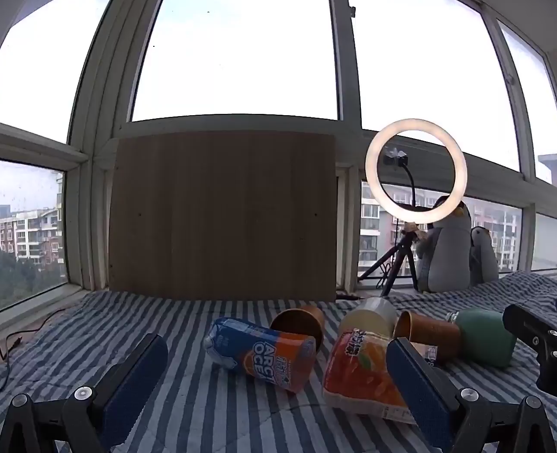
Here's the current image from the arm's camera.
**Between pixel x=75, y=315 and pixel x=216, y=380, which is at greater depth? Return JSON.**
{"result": "pixel x=75, y=315"}

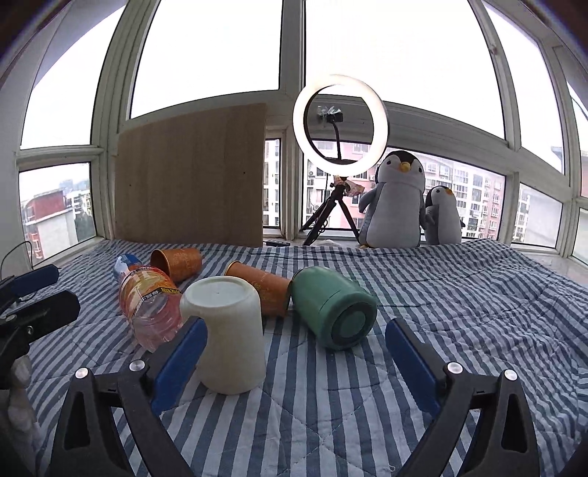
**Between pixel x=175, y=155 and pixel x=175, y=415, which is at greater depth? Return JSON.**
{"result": "pixel x=175, y=155"}

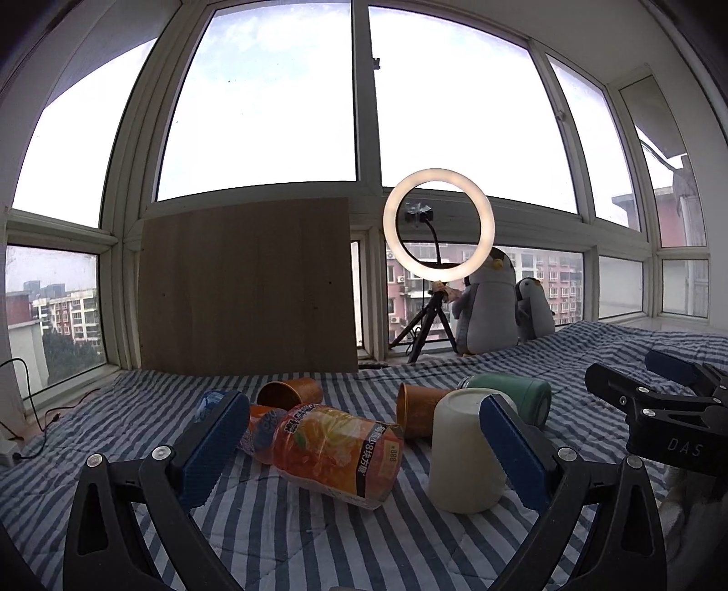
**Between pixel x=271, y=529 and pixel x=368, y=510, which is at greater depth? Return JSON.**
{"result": "pixel x=368, y=510"}

